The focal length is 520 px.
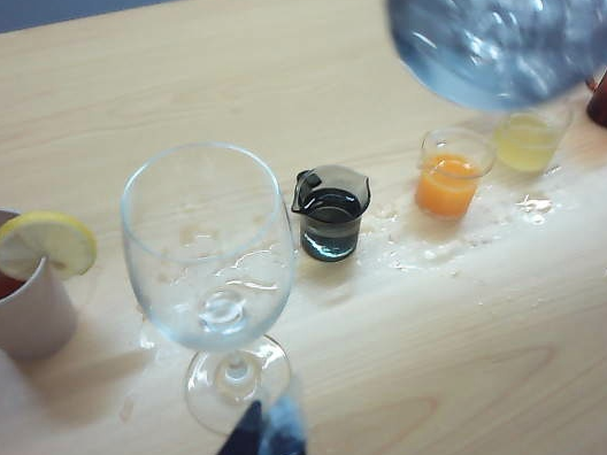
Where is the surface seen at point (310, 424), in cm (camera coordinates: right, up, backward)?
(0.5, -13.4, -35.8)

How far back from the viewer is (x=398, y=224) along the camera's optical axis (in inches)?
18.24

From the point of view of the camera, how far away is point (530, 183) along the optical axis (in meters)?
0.49

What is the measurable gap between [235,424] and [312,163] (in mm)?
252

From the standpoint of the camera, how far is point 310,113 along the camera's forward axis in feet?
1.81

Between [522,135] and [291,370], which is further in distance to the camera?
[522,135]

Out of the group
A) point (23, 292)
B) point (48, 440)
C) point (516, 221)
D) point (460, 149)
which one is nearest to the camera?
point (23, 292)

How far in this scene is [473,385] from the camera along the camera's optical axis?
1.230 ft

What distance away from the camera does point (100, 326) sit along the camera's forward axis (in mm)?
401

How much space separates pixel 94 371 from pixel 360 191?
235 mm

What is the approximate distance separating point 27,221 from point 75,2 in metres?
0.43

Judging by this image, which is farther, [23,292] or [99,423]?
[99,423]

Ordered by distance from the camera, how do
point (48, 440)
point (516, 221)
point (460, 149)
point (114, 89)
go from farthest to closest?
point (114, 89) → point (460, 149) → point (516, 221) → point (48, 440)

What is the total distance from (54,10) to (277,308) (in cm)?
56.4

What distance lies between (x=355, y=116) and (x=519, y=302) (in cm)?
25.2

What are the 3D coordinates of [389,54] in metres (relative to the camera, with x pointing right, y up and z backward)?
(0.103, 0.207, -0.618)

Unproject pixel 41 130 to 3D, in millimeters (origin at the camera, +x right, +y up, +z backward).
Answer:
(-261, 97, -530)

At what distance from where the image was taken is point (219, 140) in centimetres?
52.5

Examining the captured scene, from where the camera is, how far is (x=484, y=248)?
44.8 cm

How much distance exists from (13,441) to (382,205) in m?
0.33

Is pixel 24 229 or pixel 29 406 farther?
pixel 29 406

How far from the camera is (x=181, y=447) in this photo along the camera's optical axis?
0.35 metres

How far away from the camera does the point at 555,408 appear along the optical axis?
1.198ft
